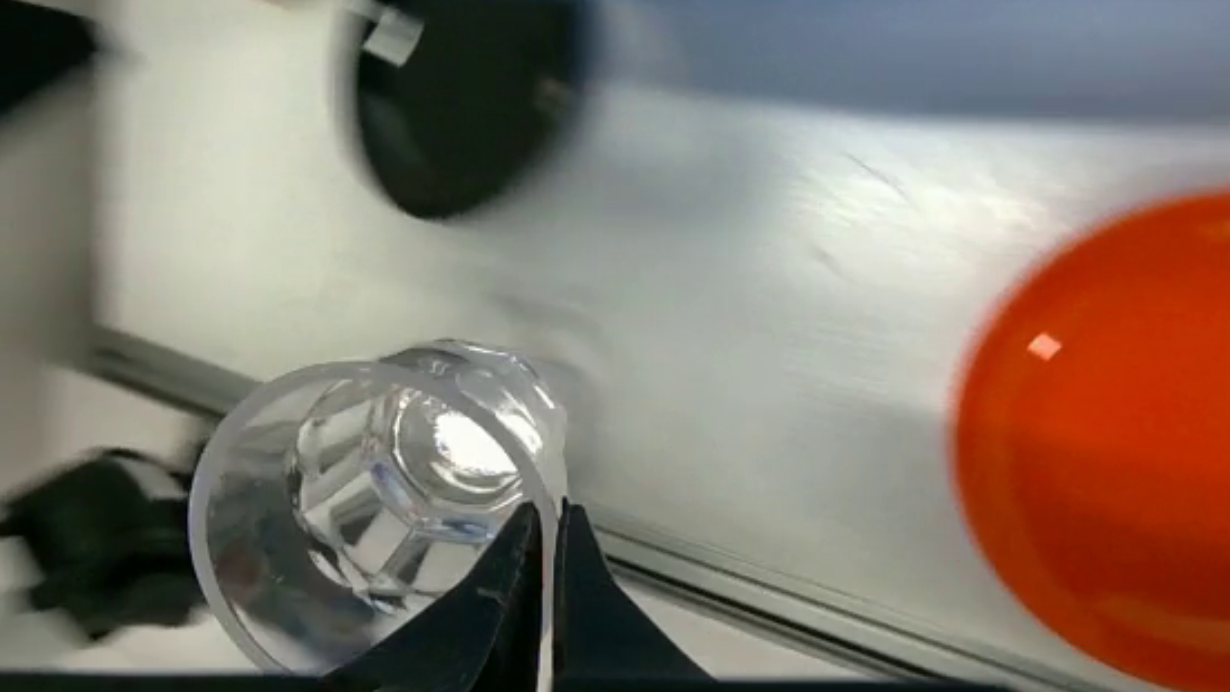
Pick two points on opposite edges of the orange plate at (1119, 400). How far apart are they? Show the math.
Actual size ≈ 14.1 cm
Edge pixels: (1117, 222), (1117, 666)
Apparent size = 666 − 222 = 444 px
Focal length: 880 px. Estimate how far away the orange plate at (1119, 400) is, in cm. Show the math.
Distance = focal length × actual size / apparent size = 880 × 14.1 / 444 = 27.9 cm
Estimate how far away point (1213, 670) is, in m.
0.27
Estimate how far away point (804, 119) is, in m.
0.34
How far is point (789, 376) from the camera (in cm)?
35.2
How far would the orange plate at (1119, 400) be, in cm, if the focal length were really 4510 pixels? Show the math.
Distance = focal length × actual size / apparent size = 4510 × 14.1 / 444 = 143.2 cm
